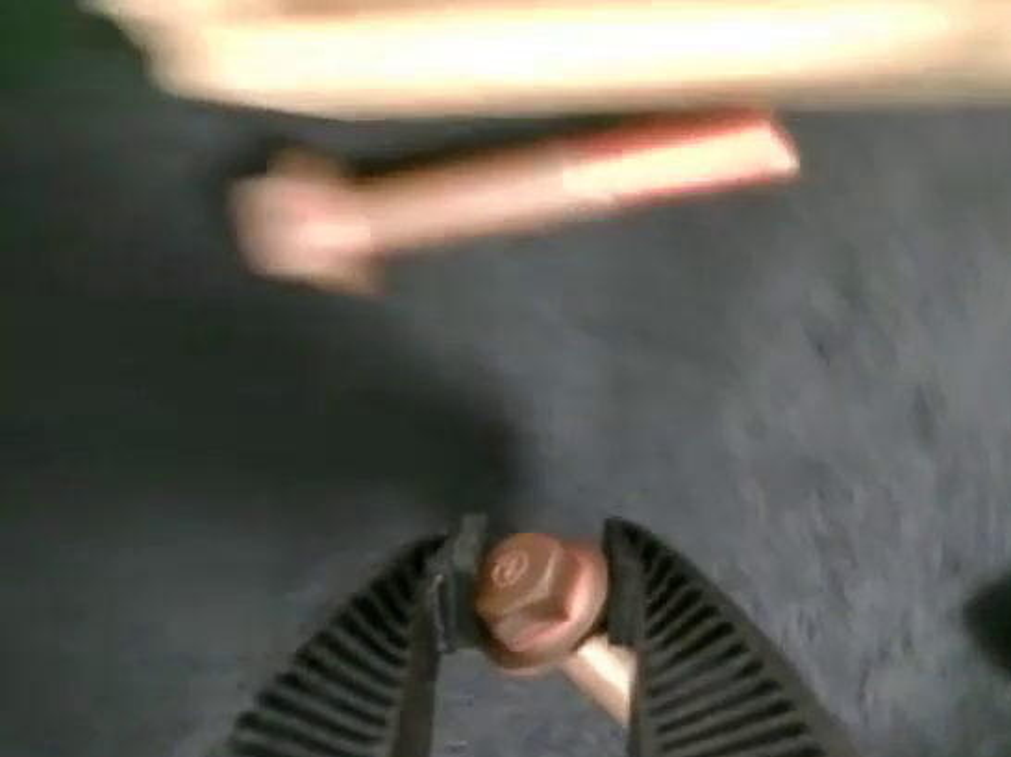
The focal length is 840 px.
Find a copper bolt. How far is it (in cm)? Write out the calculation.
Position in the image: (315, 226)
Endpoints: (237, 232), (788, 177)
Apparent span = sqrt((788 - 237)^2 + (232 - 177)^2) = 554 px
Real span: about 7.5 cm
Depth = focal length * real span / apparent span = 840 * 7.5 / 554 = 11.4 cm
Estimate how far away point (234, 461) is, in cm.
12.7
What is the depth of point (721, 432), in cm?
12.1
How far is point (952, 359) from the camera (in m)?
0.117
